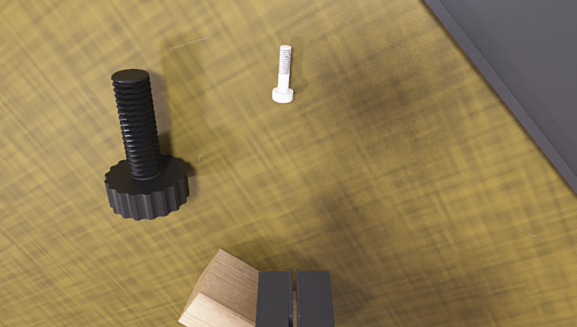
- Not the pixel distance, the real one: how far is the bolt at pixel (x=284, y=77) from the block at pixel (x=225, y=295)? Roughly is fine.
- 150 mm
- is the camera less than 140 mm away from the block at pixel (x=225, y=295)
- no
- The bolt at pixel (x=284, y=77) is less than 100 mm from camera, true?
- no
